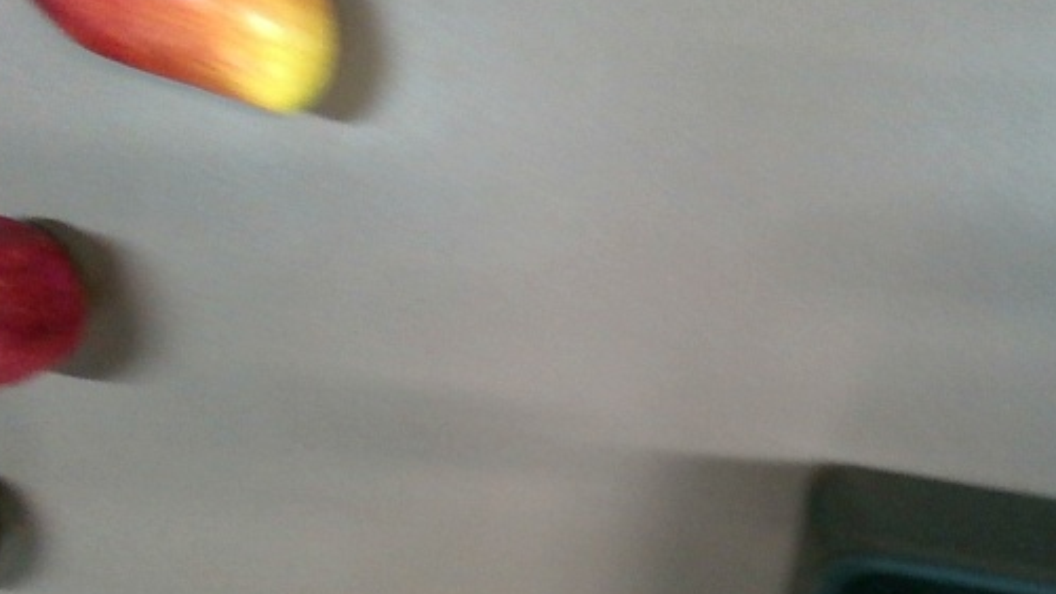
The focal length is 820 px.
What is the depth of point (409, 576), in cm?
36.4
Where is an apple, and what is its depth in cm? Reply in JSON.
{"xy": [11, 304], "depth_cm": 30.0}
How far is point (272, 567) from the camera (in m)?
0.372
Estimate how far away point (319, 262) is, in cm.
32.9
